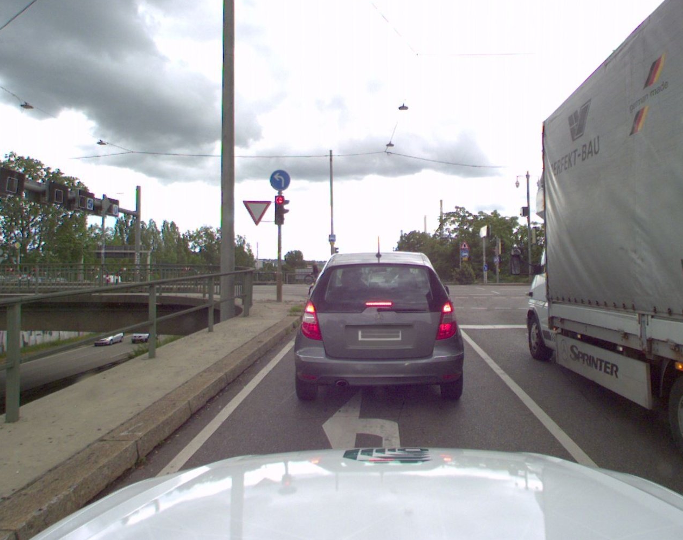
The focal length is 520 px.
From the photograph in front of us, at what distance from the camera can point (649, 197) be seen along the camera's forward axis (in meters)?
3.65

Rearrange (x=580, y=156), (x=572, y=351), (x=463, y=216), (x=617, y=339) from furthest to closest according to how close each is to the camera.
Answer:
(x=463, y=216) > (x=572, y=351) > (x=580, y=156) > (x=617, y=339)

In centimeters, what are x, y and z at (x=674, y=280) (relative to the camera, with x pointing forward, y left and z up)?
(336, -225, -7)

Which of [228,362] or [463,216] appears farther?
[463,216]

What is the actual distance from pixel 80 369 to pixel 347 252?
4363 cm

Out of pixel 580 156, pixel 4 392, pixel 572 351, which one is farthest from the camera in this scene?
pixel 4 392

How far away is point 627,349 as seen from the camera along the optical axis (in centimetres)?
429

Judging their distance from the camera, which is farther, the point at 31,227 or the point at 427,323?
the point at 31,227

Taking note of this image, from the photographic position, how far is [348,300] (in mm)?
5620

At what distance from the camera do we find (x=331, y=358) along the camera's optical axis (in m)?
5.24

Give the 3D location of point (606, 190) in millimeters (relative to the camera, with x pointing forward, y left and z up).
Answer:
(4287, -2284, 668)

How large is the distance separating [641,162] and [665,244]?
2.26 feet

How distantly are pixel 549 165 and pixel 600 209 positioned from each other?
1.66m

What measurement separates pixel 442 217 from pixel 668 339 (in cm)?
7335

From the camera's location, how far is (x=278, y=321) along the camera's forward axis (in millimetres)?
10771

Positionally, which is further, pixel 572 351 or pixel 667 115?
pixel 572 351

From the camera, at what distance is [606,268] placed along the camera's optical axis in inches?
174

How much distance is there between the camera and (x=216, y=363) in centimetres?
662

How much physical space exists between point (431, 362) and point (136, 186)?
42.2 m

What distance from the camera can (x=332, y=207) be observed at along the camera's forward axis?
153 ft

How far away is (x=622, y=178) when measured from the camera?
13.3 feet

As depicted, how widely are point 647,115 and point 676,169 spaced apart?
572 mm

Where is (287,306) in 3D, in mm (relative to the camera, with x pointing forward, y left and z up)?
(14059, 1363, -943)
